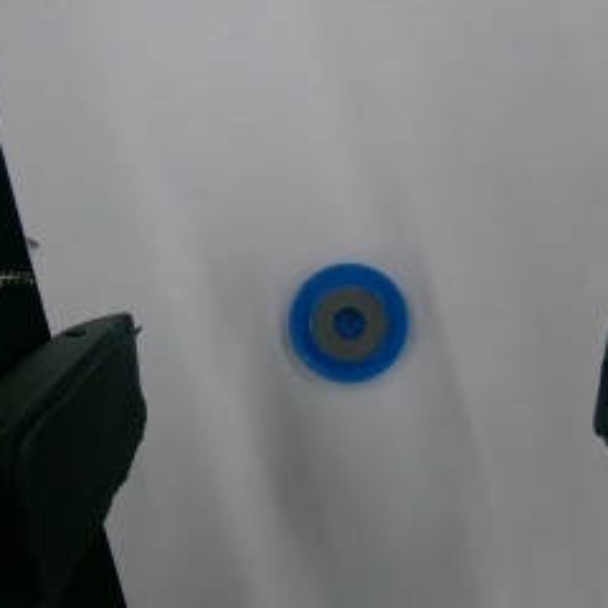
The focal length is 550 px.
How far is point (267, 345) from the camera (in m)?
0.14
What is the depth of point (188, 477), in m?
0.14
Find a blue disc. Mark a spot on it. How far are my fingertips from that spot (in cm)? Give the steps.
Where the fingertips would meet: at (361, 335), depth ≈ 11.2 cm
Blue disc: at (348, 310), depth ≈ 13.9 cm
Forward = object depth - fingertip depth = 13.9 - 11.2 = 2.7 cm
Right of the fingertips ≈ -0.1 cm
Down from the fingertips ≈ -0.5 cm
Straight-line distance = √(forward² + right² + down²) = √(2.7² + (-0.1)² + (-0.5)²) = 2.7 cm
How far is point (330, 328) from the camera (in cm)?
13.7
